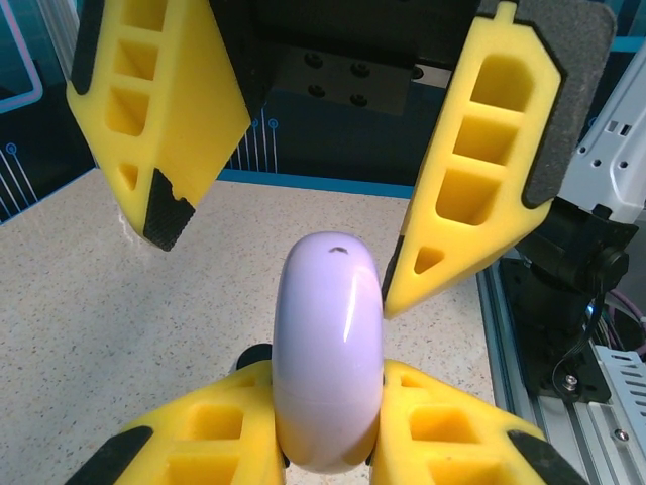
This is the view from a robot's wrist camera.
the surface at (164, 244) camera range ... 9.8 centimetres
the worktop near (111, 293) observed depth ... 47.2 centimetres
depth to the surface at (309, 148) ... 72.3 centimetres
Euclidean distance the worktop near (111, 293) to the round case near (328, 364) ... 48.6 centimetres
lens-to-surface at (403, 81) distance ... 12.6 centimetres
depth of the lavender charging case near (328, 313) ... 6.4 centimetres
